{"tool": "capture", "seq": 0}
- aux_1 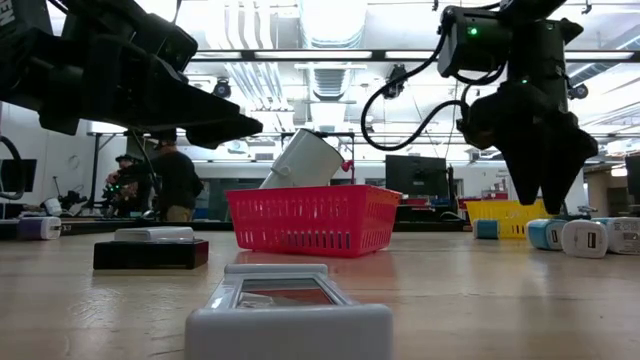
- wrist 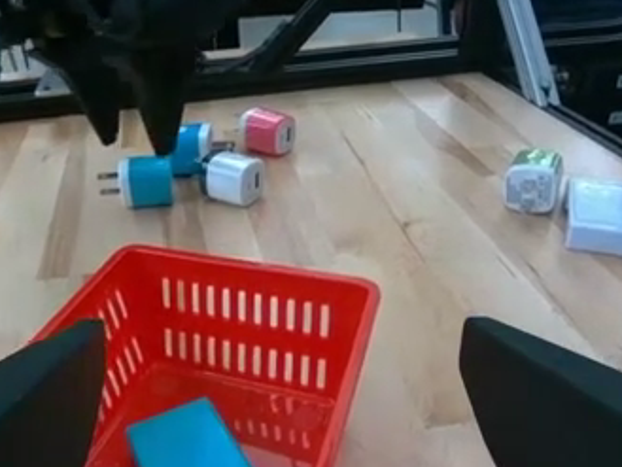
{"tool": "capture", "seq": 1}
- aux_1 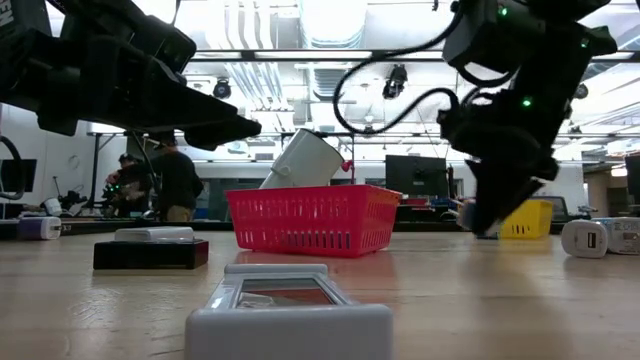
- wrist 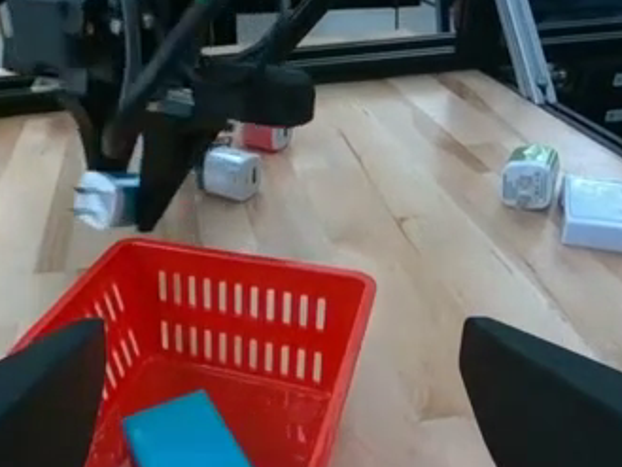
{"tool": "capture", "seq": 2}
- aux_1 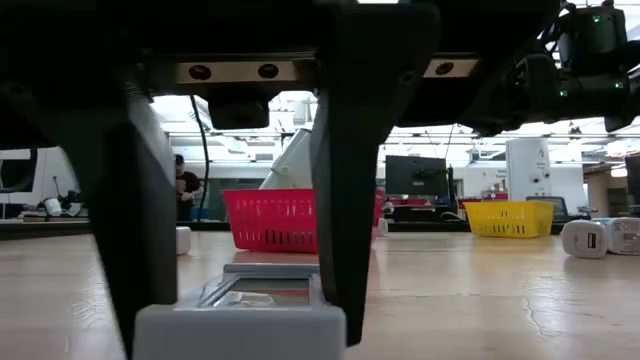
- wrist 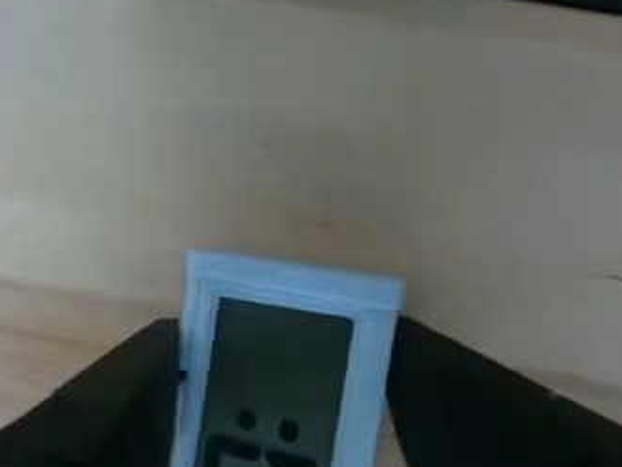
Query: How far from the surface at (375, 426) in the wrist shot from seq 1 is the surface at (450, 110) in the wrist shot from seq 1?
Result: 362mm
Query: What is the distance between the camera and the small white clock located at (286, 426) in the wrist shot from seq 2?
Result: 90mm
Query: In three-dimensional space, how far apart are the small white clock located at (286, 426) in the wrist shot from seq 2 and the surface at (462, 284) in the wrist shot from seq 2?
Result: 36mm
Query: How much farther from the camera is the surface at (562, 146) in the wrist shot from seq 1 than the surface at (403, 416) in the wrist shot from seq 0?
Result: 226mm
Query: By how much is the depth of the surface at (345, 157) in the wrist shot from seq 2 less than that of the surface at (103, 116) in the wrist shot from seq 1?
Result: 234mm
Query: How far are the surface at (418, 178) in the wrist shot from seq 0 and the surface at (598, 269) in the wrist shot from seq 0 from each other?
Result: 136mm
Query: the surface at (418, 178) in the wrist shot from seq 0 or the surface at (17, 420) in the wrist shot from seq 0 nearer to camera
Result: the surface at (17, 420) in the wrist shot from seq 0
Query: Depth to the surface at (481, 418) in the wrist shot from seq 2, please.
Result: 76mm
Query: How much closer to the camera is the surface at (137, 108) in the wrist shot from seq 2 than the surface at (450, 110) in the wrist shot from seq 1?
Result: 449mm
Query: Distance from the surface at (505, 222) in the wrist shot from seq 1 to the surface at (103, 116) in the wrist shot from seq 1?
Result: 248mm
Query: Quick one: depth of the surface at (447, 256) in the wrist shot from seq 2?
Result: 101mm
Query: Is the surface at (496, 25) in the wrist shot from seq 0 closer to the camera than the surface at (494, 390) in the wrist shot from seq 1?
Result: no
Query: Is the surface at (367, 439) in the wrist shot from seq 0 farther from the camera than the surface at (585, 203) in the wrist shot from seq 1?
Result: no
